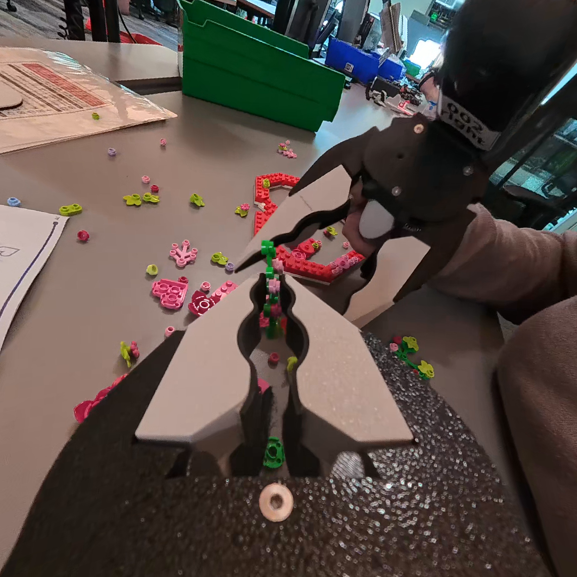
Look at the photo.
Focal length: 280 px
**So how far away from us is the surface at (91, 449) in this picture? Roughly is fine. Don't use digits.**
six centimetres

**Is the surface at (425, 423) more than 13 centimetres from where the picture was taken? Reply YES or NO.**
NO

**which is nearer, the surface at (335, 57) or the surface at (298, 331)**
the surface at (298, 331)

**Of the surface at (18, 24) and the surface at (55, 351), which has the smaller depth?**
the surface at (55, 351)

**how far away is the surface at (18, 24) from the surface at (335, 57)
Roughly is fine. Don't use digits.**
three hundred seven centimetres

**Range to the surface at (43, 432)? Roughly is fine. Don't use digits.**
twelve centimetres

